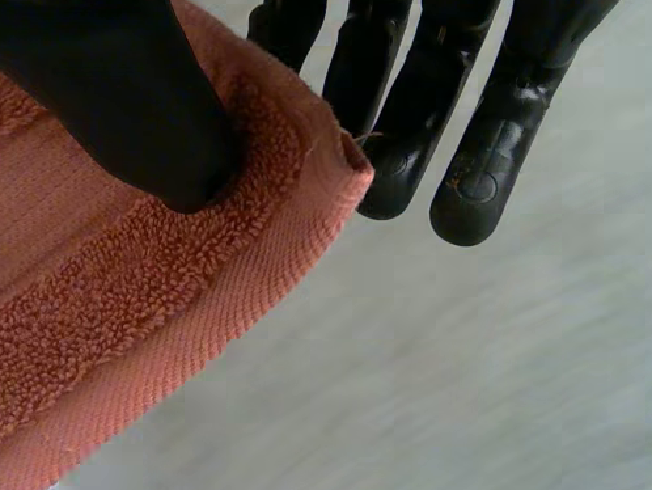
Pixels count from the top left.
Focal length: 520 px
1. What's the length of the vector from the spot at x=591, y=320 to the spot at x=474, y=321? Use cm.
12.3
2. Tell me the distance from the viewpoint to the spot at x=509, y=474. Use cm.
55.9
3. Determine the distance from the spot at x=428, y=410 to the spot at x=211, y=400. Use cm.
23.1
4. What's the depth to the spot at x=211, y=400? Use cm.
54.9
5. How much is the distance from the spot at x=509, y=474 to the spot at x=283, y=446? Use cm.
24.2
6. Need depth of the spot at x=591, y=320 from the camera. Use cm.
55.2
